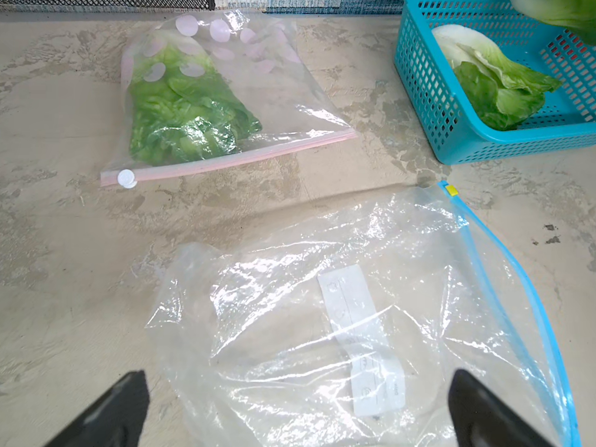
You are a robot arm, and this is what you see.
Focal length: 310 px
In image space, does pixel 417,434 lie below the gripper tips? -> Yes
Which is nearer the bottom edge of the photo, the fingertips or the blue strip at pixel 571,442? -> The blue strip at pixel 571,442
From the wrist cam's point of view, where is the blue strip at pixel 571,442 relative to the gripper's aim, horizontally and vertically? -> 24.4 centimeters right; 21.3 centimeters down
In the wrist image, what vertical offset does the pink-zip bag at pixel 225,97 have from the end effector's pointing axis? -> 3.8 centimeters up
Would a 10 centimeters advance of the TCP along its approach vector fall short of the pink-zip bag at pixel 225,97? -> Yes
